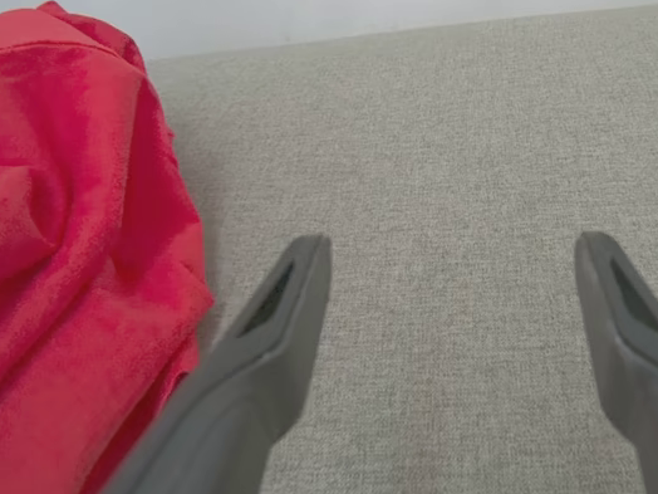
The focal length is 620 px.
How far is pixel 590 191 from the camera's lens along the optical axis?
229mm

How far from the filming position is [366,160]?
27.9cm

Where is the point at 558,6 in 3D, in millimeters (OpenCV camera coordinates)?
(192, -205, 485)

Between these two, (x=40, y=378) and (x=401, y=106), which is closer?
(x=40, y=378)

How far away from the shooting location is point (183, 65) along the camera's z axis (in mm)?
419

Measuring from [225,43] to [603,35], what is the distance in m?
0.372

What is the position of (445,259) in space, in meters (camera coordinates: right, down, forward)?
(0.043, 0.005, 0.227)

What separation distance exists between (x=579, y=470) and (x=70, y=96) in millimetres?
203

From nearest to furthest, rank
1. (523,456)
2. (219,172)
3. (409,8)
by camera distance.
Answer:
(523,456) → (219,172) → (409,8)

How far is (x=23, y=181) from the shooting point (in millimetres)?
204

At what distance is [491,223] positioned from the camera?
0.761 ft

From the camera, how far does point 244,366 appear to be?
0.083 meters

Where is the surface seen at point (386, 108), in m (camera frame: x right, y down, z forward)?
(0.028, -0.069, 0.307)

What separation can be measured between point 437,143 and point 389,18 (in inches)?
11.74

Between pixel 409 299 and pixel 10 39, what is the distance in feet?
0.542

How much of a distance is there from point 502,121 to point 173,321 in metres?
0.161

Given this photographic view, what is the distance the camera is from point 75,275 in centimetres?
20.9

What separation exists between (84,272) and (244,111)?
154 mm

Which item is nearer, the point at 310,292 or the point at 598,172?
the point at 310,292

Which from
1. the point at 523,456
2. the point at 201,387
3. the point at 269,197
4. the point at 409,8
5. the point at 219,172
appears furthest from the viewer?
the point at 409,8

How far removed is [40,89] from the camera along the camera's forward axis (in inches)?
9.00

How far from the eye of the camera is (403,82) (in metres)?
0.325

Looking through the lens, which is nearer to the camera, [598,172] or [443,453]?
[443,453]
